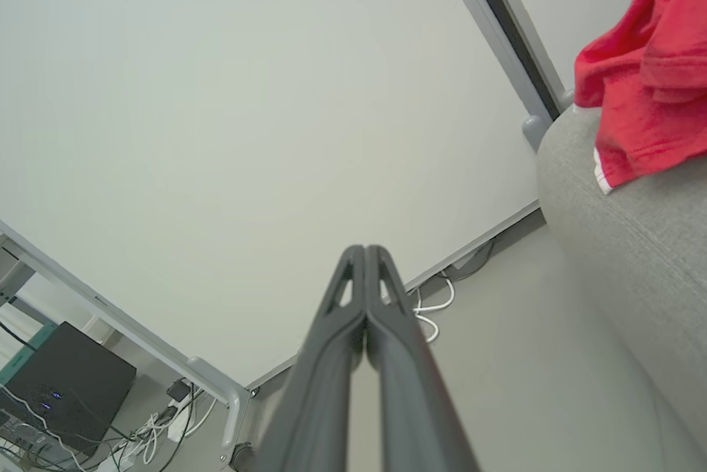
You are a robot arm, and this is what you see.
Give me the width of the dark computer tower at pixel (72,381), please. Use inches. 18.1 in
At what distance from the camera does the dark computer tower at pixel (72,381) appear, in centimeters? 174.7 cm
